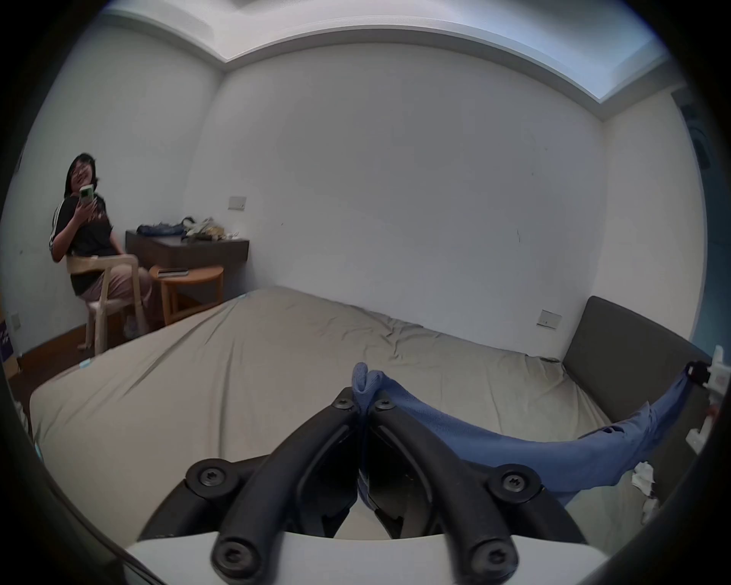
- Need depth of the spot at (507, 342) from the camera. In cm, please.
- 109.5 cm
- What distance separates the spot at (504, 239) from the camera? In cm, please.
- 98.6 cm
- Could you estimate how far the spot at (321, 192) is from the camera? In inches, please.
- 45.5 in
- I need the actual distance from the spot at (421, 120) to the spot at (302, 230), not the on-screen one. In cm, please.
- 95.1 cm
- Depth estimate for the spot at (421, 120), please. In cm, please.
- 93.5 cm
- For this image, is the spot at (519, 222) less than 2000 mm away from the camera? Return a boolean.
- true
